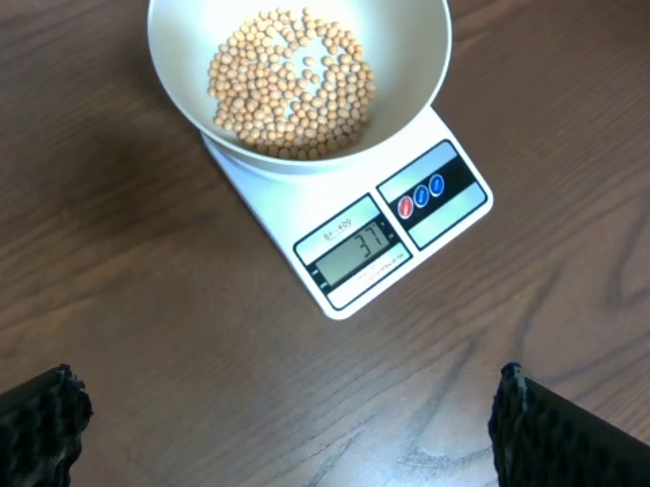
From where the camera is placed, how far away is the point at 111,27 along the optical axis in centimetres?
33.4

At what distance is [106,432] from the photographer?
0.912ft

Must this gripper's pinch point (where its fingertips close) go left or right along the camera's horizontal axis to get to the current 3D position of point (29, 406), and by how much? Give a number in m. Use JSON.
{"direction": "left", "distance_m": 0.046}

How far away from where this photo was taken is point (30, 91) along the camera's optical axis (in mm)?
315

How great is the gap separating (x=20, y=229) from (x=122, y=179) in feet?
0.258

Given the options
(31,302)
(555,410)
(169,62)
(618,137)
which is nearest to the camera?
(555,410)

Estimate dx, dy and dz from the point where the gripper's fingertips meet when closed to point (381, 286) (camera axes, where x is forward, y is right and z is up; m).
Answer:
(0.212, 0.046, 0.005)

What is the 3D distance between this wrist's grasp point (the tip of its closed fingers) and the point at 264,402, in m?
0.216

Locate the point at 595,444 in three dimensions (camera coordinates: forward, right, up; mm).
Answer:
(72, 42, -32)

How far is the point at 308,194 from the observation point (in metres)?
0.304

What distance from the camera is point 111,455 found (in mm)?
276

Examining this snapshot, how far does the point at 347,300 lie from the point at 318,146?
10.5 centimetres

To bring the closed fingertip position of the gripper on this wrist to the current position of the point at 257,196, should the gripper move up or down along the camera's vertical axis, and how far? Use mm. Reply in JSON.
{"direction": "up", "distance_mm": 66}

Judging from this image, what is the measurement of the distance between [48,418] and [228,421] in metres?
0.224

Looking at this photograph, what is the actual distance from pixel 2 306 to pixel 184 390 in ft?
0.454

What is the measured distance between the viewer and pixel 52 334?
0.934 feet

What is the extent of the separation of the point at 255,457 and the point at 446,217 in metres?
0.212

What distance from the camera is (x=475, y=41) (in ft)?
1.222

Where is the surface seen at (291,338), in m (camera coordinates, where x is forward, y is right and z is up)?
(0.306, -0.024, -0.066)

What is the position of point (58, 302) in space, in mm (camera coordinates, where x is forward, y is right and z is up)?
(289, -184, -41)

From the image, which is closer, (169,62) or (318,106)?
(169,62)

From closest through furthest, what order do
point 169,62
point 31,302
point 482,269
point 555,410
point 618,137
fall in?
point 555,410 → point 169,62 → point 31,302 → point 482,269 → point 618,137

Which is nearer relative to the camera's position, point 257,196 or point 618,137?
point 257,196

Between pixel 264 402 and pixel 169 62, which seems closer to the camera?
pixel 169 62

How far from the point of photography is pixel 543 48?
0.380 metres

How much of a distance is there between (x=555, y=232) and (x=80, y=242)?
1.156ft

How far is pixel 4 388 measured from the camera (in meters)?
0.274
